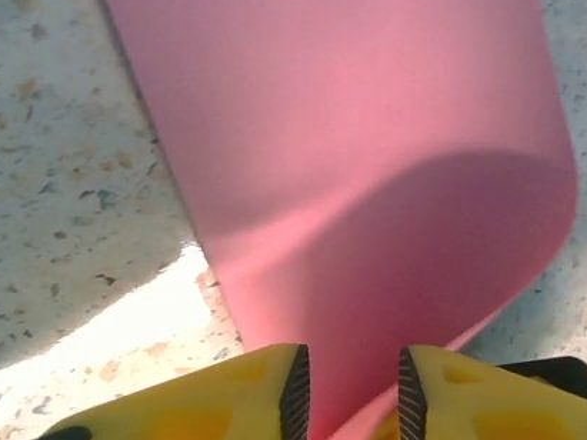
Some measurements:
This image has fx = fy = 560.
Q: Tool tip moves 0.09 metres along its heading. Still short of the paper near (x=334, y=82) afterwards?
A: No
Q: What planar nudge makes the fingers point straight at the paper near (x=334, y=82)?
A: 0.005 metres left and 0.036 metres up, then it's aligned.
